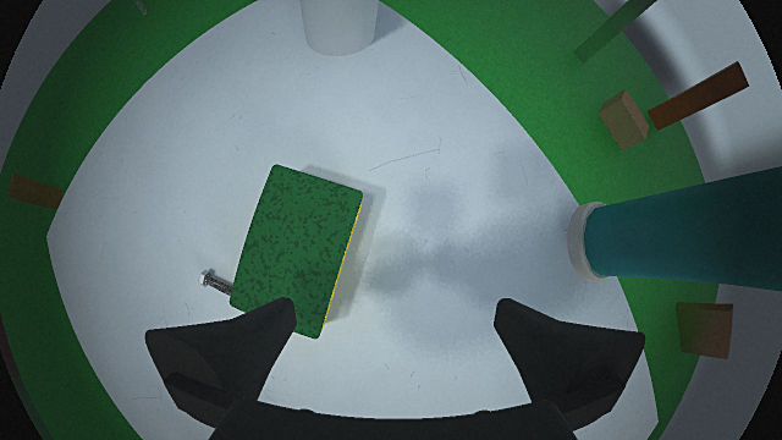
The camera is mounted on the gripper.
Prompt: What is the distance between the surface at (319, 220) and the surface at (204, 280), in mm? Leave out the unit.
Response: 118

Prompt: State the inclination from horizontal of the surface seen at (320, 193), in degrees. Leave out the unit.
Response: 0

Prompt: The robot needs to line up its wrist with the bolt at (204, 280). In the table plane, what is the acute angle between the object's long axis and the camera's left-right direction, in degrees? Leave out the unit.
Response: 18

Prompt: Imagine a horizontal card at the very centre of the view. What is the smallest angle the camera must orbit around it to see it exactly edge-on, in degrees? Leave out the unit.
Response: 79

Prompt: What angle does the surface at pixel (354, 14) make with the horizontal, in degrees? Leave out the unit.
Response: 90

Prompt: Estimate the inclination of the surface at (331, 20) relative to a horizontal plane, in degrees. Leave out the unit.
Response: 90

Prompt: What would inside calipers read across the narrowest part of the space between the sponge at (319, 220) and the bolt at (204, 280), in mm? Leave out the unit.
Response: 10

